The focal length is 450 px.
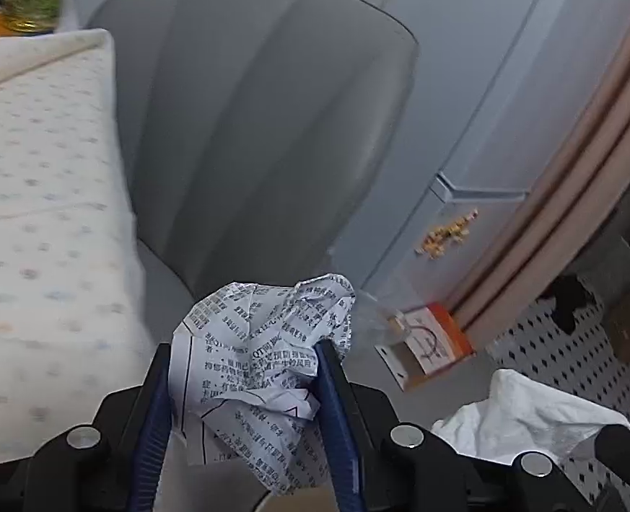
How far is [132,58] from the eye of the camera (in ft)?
1.77

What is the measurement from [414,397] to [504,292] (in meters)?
0.43

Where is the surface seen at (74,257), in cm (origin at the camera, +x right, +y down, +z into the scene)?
(-14.4, 0.2, 23.9)

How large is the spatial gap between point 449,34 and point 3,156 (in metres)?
0.91

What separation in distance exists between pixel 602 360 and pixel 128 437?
253.5cm

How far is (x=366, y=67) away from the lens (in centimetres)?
44.9

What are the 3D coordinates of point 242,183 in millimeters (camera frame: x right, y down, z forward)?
(-91, -92, 551)

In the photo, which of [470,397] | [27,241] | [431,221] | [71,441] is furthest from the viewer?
[470,397]

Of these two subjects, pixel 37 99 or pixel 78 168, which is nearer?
pixel 78 168

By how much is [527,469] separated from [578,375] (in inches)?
84.36

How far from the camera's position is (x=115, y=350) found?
212 millimetres

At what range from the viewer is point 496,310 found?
134.7cm

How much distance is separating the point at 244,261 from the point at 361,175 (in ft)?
0.62

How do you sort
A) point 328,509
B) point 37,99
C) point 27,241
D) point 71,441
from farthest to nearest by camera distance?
point 328,509, point 37,99, point 27,241, point 71,441

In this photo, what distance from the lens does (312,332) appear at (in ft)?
0.36

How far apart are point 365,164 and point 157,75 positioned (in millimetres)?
342

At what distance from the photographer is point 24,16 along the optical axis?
0.41 metres

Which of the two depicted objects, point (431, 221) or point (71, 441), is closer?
point (71, 441)

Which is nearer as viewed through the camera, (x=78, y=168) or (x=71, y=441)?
(x=71, y=441)

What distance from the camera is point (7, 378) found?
171mm

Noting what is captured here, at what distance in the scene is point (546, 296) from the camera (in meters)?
2.13

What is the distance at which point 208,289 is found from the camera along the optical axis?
60.0 centimetres

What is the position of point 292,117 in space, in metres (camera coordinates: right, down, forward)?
(-0.023, -0.162, 0.503)
